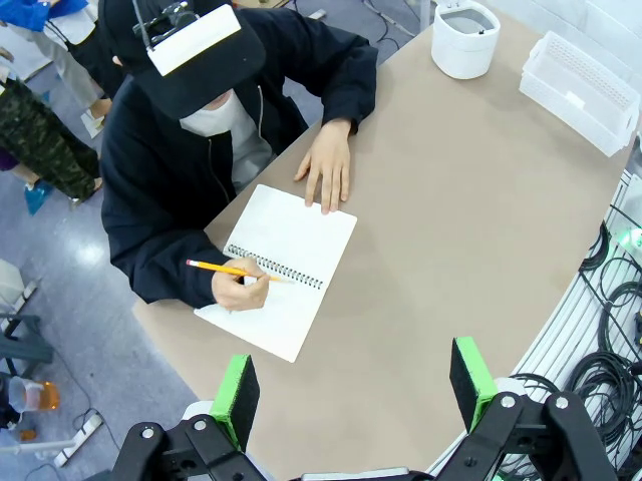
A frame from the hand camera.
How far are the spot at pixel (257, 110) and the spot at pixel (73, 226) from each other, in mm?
approx. 1730 millimeters
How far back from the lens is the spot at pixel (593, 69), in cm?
approx. 63.0 centimeters
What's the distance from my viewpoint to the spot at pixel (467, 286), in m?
approx. 0.585 meters
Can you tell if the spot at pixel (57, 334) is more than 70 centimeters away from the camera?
yes
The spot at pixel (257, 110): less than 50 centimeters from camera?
no
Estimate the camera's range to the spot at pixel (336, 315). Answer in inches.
approx. 23.7 inches
